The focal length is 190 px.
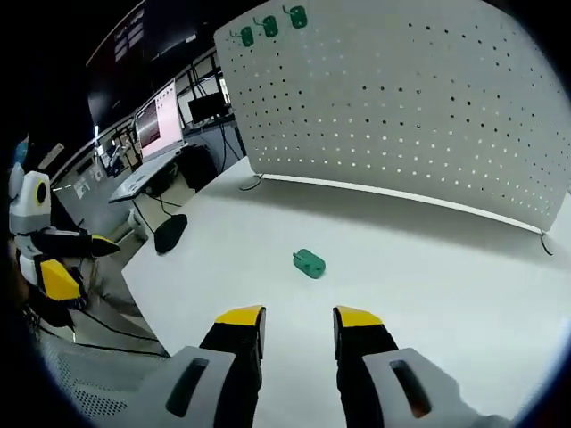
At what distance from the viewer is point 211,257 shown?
0.269m

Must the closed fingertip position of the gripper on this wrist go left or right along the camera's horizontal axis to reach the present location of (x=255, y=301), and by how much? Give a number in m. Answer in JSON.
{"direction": "left", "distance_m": 0.060}

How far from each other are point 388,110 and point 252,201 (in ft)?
0.951

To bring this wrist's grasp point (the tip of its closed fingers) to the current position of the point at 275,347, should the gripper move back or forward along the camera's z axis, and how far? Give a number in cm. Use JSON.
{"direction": "forward", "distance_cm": 2.9}

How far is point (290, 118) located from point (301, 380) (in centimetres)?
36.7

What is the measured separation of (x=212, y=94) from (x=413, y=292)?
3.080 metres

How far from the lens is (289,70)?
0.766 ft

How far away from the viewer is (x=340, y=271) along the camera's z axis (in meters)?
0.212

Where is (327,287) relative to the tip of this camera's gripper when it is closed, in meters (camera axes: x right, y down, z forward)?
(0.023, 0.021, 0.072)

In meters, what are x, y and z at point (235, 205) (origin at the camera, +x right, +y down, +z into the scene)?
(-0.123, -0.027, 0.367)

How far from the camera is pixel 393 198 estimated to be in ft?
0.951

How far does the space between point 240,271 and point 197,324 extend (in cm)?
9.4

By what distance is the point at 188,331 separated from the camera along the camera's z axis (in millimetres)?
177

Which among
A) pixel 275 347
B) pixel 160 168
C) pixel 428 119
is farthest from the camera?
pixel 160 168

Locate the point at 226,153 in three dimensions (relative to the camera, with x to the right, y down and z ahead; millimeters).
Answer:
(-865, -797, 2096)

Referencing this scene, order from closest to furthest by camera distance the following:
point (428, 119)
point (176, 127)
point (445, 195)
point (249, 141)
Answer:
point (428, 119)
point (445, 195)
point (249, 141)
point (176, 127)

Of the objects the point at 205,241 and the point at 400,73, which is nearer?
the point at 400,73

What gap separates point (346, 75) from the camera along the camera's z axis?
0.666 ft

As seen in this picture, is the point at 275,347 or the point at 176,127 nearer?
the point at 275,347

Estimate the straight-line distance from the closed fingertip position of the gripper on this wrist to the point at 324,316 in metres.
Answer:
0.067

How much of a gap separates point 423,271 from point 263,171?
0.371m

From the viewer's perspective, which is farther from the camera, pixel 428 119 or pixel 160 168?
pixel 160 168

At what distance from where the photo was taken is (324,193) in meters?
0.335

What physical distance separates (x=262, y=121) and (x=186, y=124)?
16.539 feet

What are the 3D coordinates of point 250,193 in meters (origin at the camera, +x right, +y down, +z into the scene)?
(-0.100, -0.056, 0.393)

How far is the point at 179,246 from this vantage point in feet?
0.998

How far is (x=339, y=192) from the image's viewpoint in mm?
331
